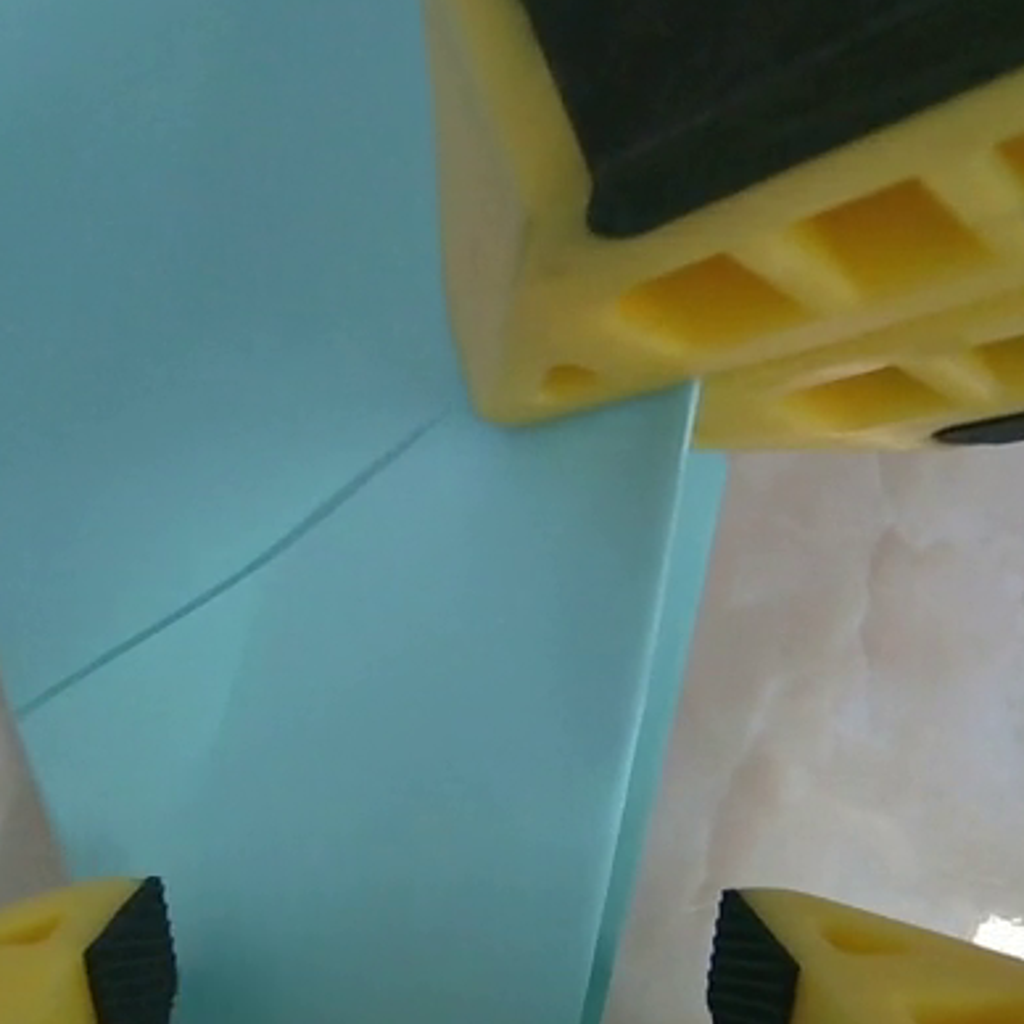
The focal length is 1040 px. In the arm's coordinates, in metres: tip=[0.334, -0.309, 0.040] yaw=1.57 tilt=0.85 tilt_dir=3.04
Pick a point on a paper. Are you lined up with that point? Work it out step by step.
Paper: at (373, 761)
Going straight down, the gripper lands at: (437, 938)
Offset right in the image ≈ -0.007 m
Offset up in the image ≈ 0.016 m
Image right, in the arm's axes = (cos(yaw), sin(yaw)) = (cos(1.57), sin(1.57)) = (0.001, 1.000)
Image up, in the arm's axes = (-sin(yaw), cos(yaw)) = (-1.000, 0.001)
Move = offset right × image right + offset up × image up = -0.007 × (0.001, 1.000) + 0.016 × (-1.000, 0.001) = (-0.016, -0.007) m
New position = tip + move = (0.334, -0.309) + (-0.016, -0.007) = (0.318, -0.316) m
Distance to move = √((-0.016)² + (-0.007)²) = 0.017 m
Lined up (within 0.02 m)? 0.017 < 0.02, so yes
